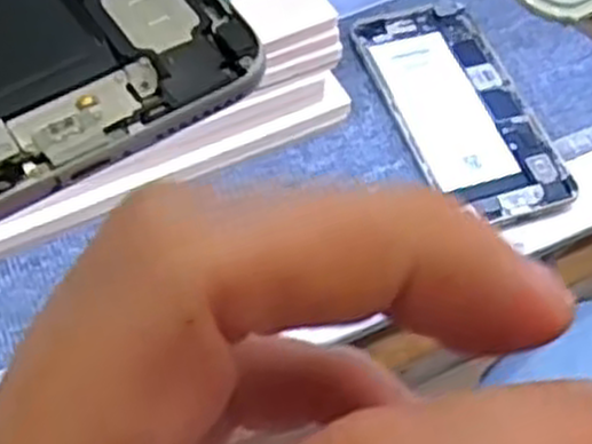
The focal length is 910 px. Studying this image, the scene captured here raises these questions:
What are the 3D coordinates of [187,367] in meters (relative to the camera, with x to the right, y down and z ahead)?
(-0.010, 0.013, 0.082)

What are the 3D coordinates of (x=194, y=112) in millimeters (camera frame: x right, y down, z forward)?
(-17, -19, 154)

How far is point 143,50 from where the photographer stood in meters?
0.16

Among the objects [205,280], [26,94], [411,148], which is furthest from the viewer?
[411,148]

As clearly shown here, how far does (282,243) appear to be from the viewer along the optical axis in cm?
8.4

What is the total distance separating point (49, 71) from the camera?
0.16 metres

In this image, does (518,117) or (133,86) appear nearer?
(133,86)

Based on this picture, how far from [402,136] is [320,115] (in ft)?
0.17

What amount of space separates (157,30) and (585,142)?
1.310 feet

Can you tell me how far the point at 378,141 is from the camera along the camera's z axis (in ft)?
1.66

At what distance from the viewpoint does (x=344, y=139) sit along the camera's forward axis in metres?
0.50

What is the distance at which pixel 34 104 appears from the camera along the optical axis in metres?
0.15

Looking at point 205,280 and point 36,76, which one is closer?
point 205,280

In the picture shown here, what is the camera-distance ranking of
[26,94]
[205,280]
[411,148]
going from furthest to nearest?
[411,148] > [26,94] > [205,280]

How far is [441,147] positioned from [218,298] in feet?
1.42

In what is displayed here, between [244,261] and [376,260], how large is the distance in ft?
0.04

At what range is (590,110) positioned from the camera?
52.4 centimetres

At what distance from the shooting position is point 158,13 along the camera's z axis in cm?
16.7

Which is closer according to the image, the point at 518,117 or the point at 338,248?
the point at 338,248

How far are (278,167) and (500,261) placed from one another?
1.329ft

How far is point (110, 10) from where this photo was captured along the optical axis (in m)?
0.17

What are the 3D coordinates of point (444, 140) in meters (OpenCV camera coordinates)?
(0.083, -0.046, 0.503)

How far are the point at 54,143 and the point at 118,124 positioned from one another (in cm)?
1.1
